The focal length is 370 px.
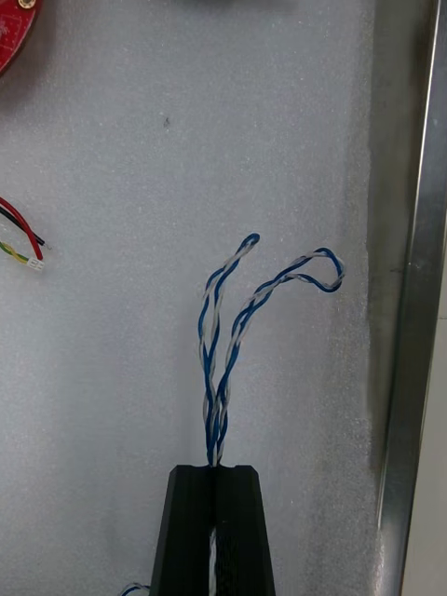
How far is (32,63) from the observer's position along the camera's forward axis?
12.9 centimetres

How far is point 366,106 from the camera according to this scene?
13.3cm

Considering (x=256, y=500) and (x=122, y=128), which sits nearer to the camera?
(x=256, y=500)

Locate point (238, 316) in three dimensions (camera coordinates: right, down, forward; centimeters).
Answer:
(0.9, 0.7, 14.0)

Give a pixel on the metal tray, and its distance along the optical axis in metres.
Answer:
(409, 372), 0.140 metres

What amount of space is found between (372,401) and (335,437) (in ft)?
0.068

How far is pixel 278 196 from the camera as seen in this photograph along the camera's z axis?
5.35 inches

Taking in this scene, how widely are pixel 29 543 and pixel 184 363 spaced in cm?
9.8

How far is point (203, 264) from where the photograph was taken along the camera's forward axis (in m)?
0.138

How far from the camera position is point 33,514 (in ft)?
0.479

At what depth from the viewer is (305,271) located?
139 millimetres

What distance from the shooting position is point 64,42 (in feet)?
0.423

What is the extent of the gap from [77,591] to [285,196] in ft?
0.590

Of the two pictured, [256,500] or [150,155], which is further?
[150,155]

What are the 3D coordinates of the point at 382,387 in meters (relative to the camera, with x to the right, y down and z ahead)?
(0.066, 0.036, 0.145)

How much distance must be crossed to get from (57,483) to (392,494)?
135 millimetres

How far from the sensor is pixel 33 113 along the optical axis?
13.1 cm

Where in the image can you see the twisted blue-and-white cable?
(226,374)

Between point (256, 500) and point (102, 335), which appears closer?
point (256, 500)
